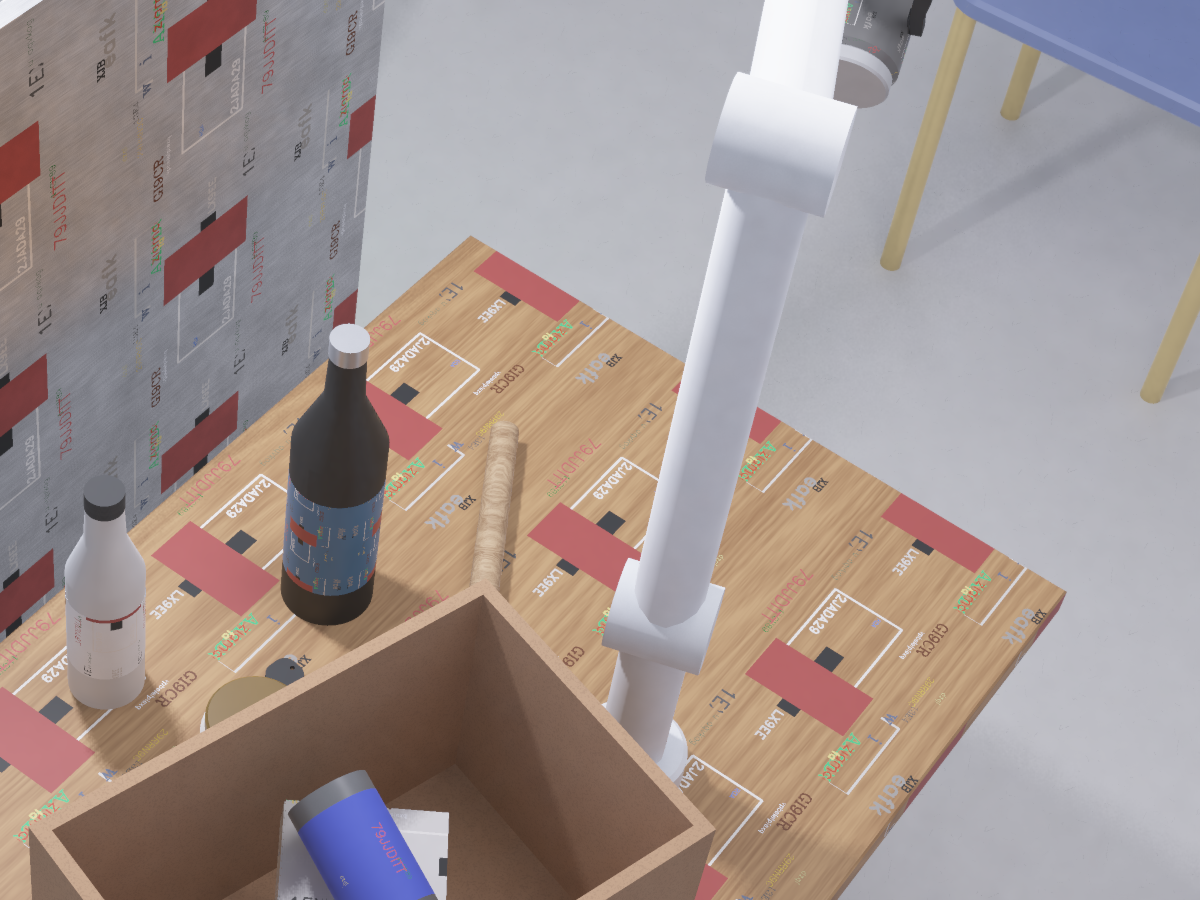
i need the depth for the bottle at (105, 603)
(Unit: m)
It's 1.95 metres away.
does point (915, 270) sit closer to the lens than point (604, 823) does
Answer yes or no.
no
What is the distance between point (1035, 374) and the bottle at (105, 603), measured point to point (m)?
Best guess: 1.69 metres.
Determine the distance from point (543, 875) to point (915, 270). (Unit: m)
About 1.62 metres.
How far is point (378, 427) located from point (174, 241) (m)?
Around 0.36 metres.
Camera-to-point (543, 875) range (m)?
Roughly 2.00 metres from the viewpoint.
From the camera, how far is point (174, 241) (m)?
The camera is 2.25 metres from point (174, 241).
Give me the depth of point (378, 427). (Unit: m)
Maybe 2.00 metres.
